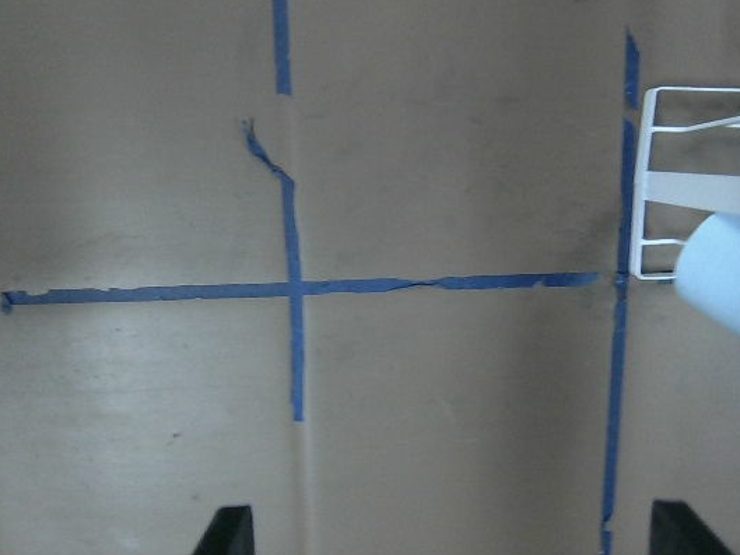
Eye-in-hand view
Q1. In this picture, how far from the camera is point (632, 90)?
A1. 0.438m

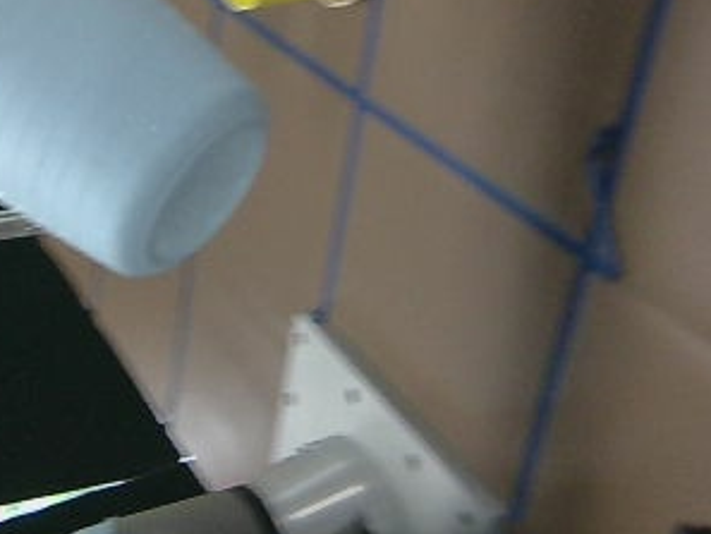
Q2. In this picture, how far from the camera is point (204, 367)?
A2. 1.125m

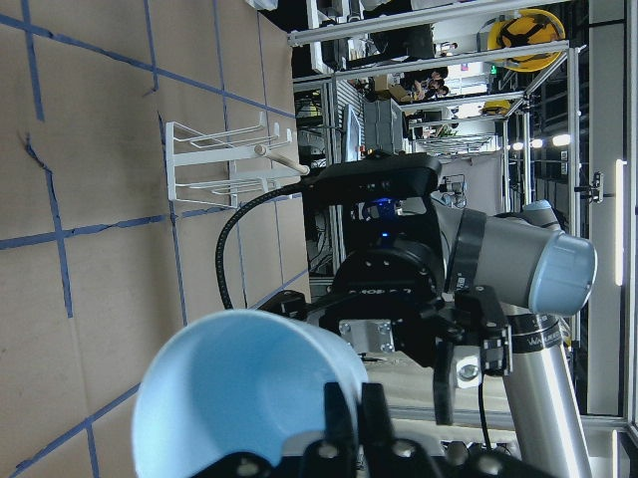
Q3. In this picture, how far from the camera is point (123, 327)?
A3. 0.655m

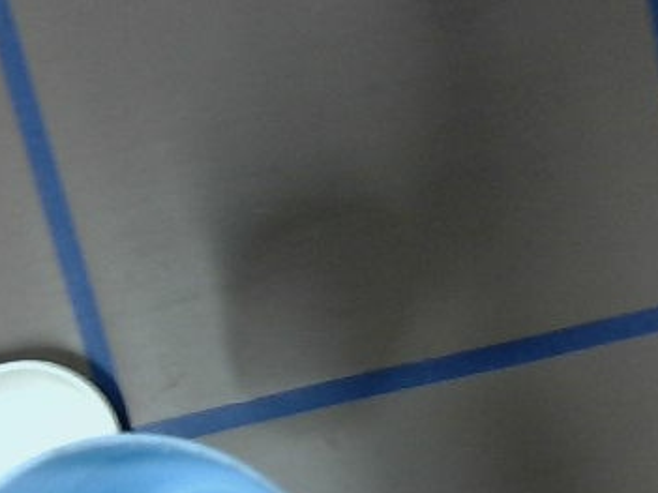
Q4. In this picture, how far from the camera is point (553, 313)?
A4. 0.340m

